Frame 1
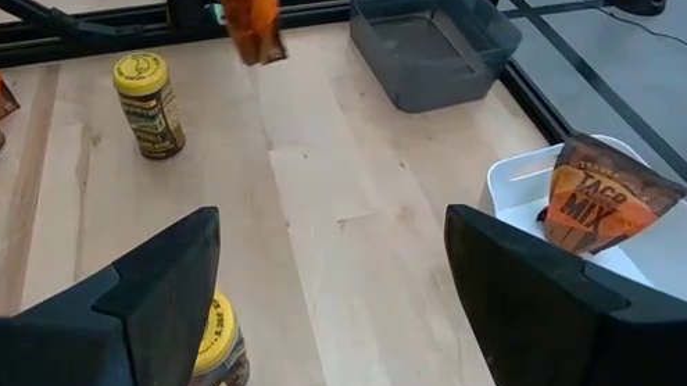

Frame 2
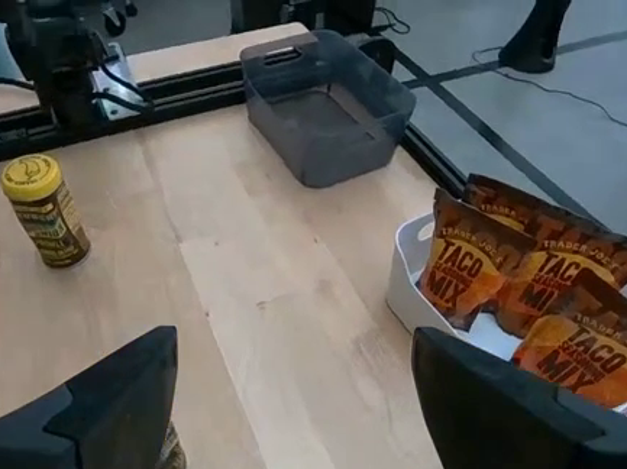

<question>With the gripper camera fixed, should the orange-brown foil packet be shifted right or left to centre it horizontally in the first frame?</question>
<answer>left</answer>
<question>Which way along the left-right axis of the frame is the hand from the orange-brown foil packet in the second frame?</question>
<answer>left</answer>
